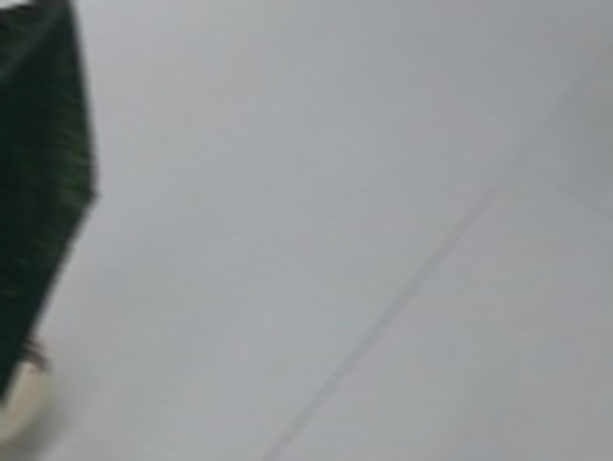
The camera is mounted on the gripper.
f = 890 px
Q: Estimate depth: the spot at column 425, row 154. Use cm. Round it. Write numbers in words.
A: Thirty-seven centimetres.
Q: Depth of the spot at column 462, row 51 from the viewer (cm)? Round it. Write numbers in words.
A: Forty-two centimetres.
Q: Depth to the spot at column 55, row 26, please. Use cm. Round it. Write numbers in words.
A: Ten centimetres.
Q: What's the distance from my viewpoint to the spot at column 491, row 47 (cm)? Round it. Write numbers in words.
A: Forty-two centimetres.
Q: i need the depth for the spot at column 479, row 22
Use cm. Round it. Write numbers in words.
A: Forty-three centimetres.
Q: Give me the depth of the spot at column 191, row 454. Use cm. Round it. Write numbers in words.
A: Twenty-eight centimetres.
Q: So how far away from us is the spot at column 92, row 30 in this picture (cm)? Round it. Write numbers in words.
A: Thirty-eight centimetres.
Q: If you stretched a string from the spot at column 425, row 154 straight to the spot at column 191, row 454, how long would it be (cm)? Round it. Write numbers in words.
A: Sixteen centimetres.
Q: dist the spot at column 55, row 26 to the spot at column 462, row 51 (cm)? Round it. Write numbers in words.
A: Thirty-four centimetres.
